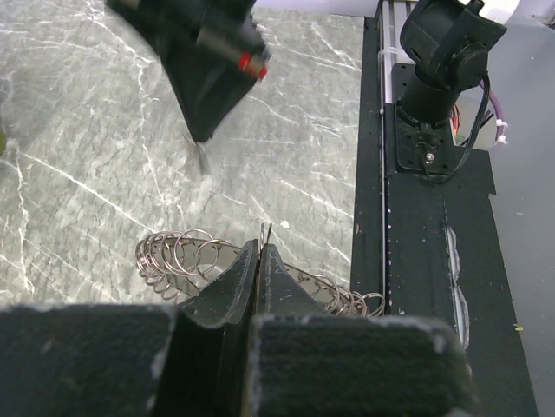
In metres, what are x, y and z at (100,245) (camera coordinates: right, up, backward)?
(-0.183, -0.036, -0.350)

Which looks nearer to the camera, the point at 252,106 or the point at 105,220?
the point at 105,220

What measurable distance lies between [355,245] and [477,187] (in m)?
0.164

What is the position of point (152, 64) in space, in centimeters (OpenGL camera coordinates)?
(-18.6, 21.8, -50.5)

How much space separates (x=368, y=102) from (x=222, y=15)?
0.312 meters

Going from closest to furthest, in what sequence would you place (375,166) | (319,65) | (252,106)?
(375,166)
(252,106)
(319,65)

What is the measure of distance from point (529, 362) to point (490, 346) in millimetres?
33

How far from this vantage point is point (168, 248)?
1.124 feet

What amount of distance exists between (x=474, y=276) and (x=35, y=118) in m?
0.558

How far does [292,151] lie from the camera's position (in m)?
0.418

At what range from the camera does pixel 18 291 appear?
32.3 cm

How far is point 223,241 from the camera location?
0.345 metres

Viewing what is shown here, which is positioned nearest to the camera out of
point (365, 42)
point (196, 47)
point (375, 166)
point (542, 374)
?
point (196, 47)

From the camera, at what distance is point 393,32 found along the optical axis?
1.809 feet

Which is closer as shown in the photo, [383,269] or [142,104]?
[383,269]

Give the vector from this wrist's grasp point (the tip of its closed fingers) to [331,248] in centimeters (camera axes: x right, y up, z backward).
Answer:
(6.3, -2.1, -20.2)

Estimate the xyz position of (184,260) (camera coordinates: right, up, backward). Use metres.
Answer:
(-0.092, -0.049, -0.339)

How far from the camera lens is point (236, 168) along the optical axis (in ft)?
1.326

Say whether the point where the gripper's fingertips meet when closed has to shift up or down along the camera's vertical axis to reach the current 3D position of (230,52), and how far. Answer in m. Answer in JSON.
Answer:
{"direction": "up", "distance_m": 0.117}

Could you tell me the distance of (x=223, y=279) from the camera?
0.101m

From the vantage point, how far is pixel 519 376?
285mm

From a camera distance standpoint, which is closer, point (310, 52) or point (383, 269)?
point (383, 269)

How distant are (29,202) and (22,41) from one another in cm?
32.8

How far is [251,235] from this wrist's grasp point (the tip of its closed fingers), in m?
0.209

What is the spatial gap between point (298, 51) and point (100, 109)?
0.993ft

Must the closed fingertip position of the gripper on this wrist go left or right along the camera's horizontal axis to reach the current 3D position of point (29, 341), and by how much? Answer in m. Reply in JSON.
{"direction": "left", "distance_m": 0.018}

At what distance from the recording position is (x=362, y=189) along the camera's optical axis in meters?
0.393
